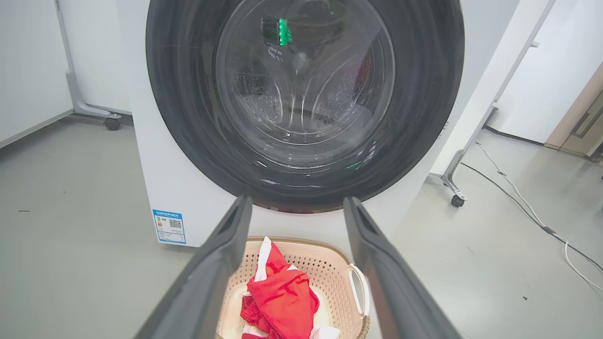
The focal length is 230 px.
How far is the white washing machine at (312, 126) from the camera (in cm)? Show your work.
Physical span ≈ 49.0 cm
Opposite edges: (135, 126), (444, 126)
Span in the image = 444 − 135 = 309 px
Distance = focal length × physical span ÷ span in the image = 230 × 49.0 ÷ 309 = 36.5 cm
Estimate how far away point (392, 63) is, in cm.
34.1
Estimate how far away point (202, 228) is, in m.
0.524
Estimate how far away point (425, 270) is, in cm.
61.6
